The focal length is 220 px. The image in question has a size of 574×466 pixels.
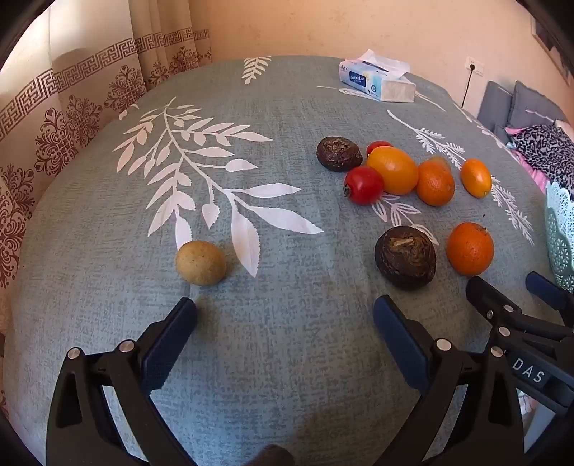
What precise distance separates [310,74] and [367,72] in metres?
0.129

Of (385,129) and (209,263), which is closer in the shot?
(209,263)

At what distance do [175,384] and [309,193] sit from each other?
156 mm

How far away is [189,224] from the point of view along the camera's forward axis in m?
0.148

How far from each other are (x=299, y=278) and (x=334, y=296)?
0.023 metres

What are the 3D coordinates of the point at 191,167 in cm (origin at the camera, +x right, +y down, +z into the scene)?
(-8.8, -6.6, 18.9)

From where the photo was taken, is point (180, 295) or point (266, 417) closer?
point (266, 417)

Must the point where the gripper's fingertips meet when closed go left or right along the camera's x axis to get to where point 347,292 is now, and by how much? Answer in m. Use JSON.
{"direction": "right", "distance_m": 0.036}

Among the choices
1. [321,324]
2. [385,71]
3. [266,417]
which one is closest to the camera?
[266,417]

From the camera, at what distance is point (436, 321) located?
0.337ft

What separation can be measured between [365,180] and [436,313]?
101 mm

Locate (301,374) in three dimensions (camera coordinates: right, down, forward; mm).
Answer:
(8, 67, 92)

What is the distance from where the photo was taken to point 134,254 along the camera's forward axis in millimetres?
133

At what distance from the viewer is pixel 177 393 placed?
82 mm

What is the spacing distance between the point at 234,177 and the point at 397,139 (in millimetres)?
193

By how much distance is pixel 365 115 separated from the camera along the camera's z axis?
0.250 meters

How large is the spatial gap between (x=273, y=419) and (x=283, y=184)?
158 mm

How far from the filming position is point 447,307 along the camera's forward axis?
0.351ft

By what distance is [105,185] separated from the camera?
0.581 ft

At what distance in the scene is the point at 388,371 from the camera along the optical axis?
88 millimetres

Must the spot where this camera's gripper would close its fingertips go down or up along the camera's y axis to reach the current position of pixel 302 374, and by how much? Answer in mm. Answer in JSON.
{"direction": "down", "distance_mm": 32}

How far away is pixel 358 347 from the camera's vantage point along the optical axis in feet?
0.321

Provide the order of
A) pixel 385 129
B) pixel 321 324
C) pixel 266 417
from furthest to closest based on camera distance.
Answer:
pixel 385 129, pixel 321 324, pixel 266 417

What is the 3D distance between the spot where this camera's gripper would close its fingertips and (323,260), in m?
0.031

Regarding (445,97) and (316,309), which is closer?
(316,309)

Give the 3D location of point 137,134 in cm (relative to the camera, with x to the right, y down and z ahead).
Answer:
(-20.4, -14.2, 23.2)

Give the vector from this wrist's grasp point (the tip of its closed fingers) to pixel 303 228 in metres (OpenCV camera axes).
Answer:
(0.013, -0.040, 0.016)
